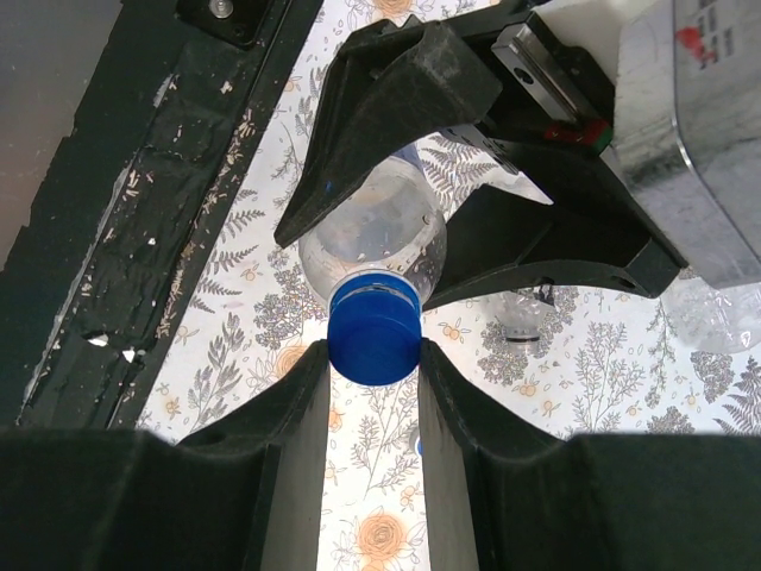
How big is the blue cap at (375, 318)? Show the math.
Actual size ≈ 3.7 cm
Endpoints: (375, 273), (375, 386)
Size in the image = 386 - 273 = 113 px
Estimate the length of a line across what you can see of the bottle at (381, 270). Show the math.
Actual size ≈ 5.6 cm
Endpoints: (313, 291), (445, 251)
Size in the image = √((445 - 313)² + (291 - 251)²) = 138 px
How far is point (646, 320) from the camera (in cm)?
48.2
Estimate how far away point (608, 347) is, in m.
0.473
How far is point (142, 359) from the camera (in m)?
0.392
